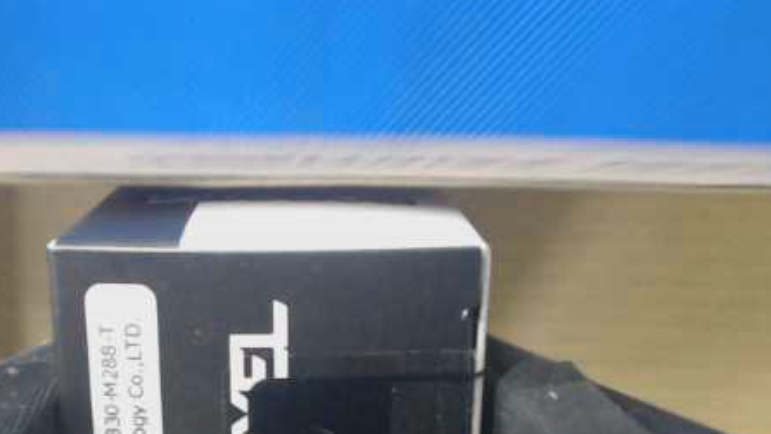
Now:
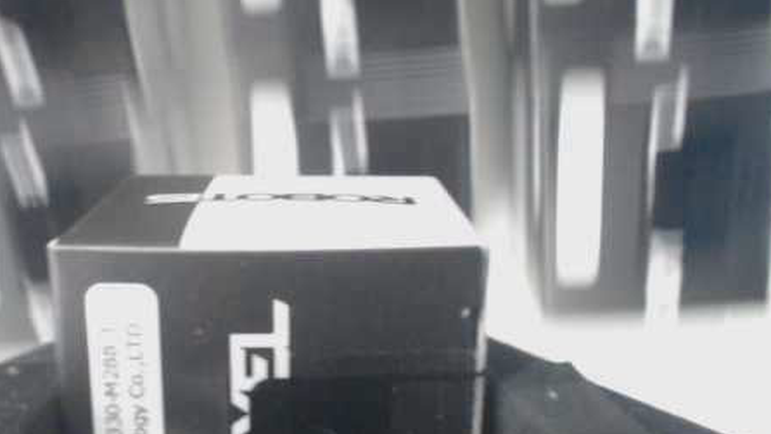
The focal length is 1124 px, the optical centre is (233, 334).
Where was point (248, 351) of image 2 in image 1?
moved
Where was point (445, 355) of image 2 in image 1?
moved
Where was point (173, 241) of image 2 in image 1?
moved
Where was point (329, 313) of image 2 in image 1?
moved
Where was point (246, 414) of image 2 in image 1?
moved
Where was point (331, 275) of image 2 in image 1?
moved
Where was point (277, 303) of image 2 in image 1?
moved
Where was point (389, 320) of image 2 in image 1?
moved
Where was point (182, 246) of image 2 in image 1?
moved
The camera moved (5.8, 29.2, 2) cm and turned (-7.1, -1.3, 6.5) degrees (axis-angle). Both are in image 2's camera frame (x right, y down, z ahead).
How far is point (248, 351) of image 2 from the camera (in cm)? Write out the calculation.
Match in image 1: it moved, so can't triangulate
Estimated depth ≈ 12.4 cm
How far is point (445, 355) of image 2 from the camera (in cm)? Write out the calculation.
Match in image 1: it moved, so can't triangulate
Estimated depth ≈ 12.4 cm
